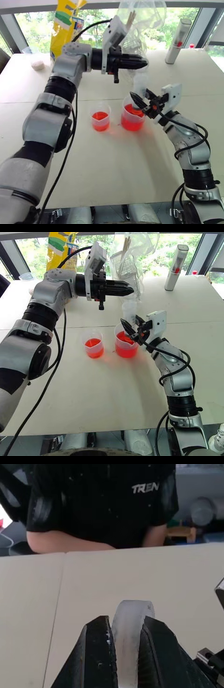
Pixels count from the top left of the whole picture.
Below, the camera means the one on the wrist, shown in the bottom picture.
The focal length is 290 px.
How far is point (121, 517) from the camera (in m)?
0.848
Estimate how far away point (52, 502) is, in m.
0.819
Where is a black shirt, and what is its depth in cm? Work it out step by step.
Position in the image: (104, 484)
Edge pixels: (32, 487), (175, 487)
Apparent size = 175 - 32 = 143 px
True size ≈ 41.9 cm
Distance from the camera = focal length * true size / apparent size = 290 * 41.9 / 143 = 85.0 cm
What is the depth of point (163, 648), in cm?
7.6
